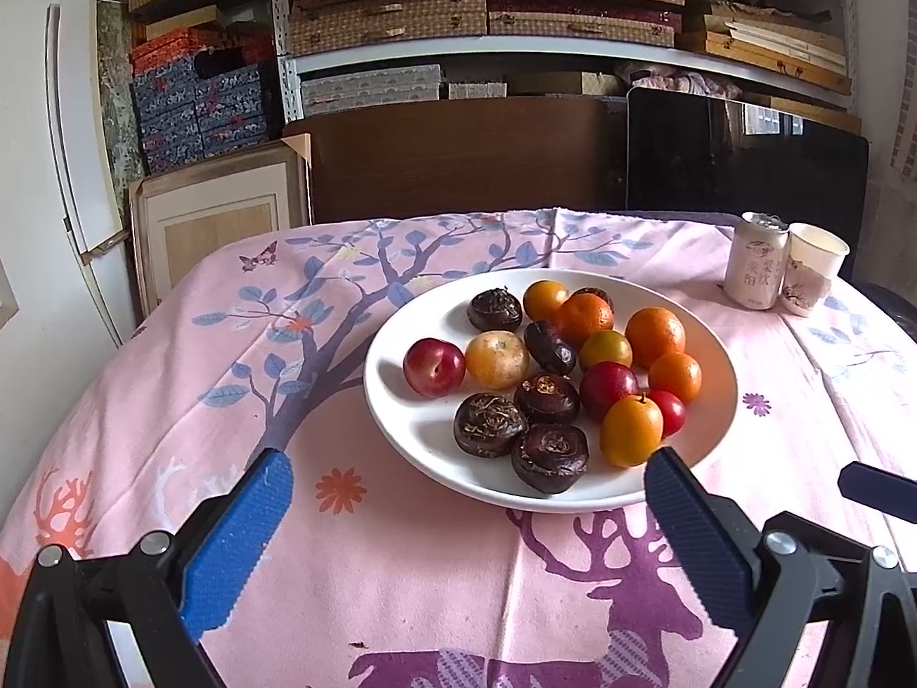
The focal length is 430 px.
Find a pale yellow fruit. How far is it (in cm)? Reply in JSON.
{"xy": [497, 359], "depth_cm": 28.0}
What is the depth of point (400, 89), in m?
1.049
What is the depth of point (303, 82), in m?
1.016
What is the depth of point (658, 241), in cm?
51.8
